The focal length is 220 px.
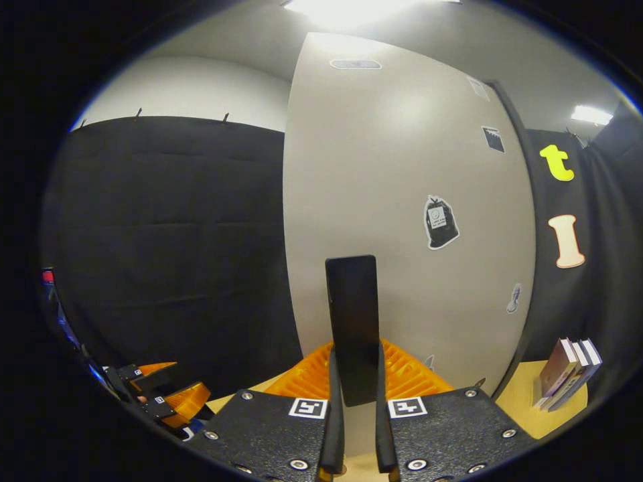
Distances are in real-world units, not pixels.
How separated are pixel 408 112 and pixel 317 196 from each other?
15.8cm

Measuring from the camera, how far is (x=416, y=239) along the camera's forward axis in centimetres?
18.1

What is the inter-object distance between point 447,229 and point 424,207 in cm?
3.6

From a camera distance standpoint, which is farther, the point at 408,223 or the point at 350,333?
the point at 408,223

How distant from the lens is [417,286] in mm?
181

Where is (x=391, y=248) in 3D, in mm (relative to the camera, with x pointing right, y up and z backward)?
(61, -7, -177)

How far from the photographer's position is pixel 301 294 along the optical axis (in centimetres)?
16.4

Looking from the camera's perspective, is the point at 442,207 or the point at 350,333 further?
the point at 442,207

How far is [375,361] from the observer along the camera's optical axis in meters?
0.133

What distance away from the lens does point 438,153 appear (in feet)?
0.615

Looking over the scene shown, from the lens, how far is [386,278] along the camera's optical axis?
0.176m

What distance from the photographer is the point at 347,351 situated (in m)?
0.131

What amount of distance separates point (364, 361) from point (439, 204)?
0.176 meters

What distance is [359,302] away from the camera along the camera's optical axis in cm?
13.5

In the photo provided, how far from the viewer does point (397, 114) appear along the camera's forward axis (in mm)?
183

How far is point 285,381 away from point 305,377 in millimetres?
13

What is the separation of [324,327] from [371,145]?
188 mm

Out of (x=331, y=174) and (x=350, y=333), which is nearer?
(x=350, y=333)

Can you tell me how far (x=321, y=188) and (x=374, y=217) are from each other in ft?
0.172

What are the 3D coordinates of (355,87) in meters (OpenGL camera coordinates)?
(0.027, 0.195, -0.177)

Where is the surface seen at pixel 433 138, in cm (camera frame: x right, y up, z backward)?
(11.9, 13.2, -18.8)
